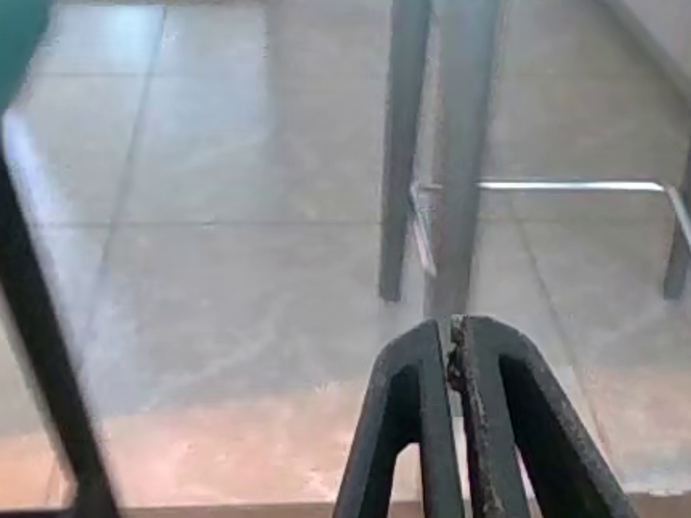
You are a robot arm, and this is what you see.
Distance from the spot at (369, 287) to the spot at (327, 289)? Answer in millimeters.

58 mm

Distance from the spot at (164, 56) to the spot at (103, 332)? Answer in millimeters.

973 mm

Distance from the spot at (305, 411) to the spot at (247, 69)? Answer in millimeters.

1081 mm

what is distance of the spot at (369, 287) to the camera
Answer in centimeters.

143.0 cm

